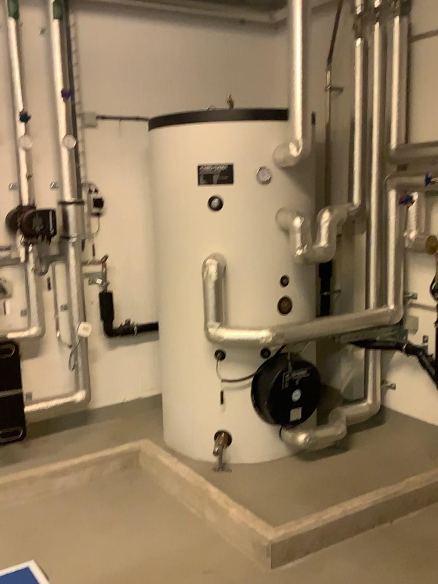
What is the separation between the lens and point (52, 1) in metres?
3.91

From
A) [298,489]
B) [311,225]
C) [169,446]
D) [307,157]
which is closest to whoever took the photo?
[298,489]

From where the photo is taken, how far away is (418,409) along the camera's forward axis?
3998 mm

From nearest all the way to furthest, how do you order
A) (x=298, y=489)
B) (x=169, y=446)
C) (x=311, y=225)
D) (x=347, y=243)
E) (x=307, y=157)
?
(x=298, y=489) < (x=311, y=225) < (x=169, y=446) < (x=347, y=243) < (x=307, y=157)

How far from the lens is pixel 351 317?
369 cm

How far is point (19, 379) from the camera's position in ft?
12.4

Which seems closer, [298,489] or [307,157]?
[298,489]

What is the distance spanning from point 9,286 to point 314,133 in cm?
226

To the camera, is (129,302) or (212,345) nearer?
(212,345)

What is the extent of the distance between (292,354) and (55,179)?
5.95 feet

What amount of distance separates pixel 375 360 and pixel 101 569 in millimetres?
2152

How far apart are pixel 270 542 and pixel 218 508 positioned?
41 centimetres

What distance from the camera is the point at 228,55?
183 inches

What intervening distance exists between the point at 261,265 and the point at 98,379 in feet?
5.06

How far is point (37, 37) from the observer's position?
12.8 ft

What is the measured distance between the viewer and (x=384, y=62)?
388cm

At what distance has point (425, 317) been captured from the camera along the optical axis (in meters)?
3.92

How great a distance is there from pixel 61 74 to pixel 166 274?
55.5 inches

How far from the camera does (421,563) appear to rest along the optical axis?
271 centimetres

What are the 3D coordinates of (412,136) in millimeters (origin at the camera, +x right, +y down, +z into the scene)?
(1135, -913, 3833)

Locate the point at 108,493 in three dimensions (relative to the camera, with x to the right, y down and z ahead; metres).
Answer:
(-0.58, 1.05, 3.41)

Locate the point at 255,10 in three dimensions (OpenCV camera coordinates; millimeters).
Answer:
(265, -2032, 4728)
